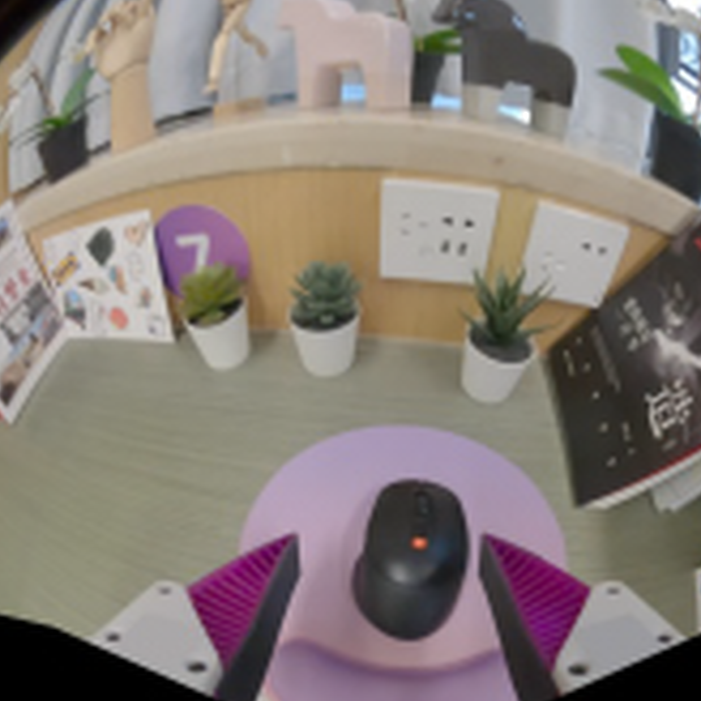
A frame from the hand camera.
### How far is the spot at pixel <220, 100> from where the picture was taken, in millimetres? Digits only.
365

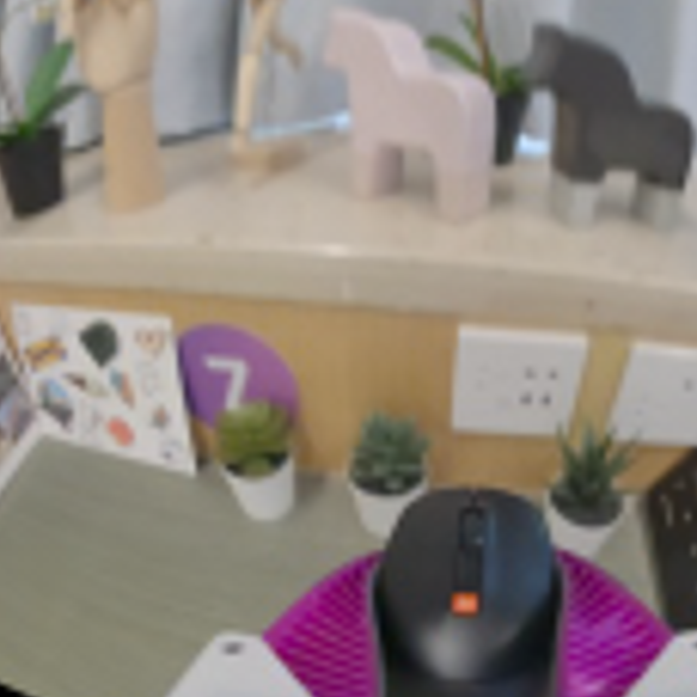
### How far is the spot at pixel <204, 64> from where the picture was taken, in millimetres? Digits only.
605

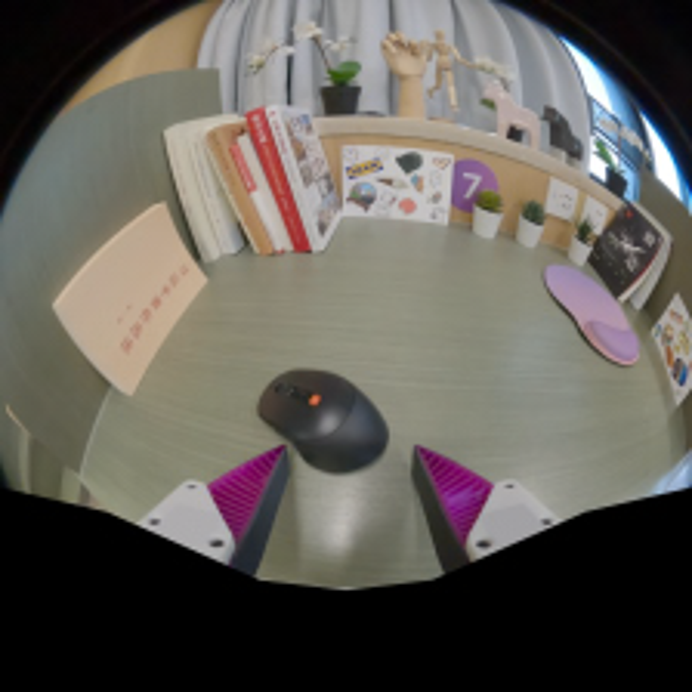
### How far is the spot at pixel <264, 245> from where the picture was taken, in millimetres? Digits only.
396

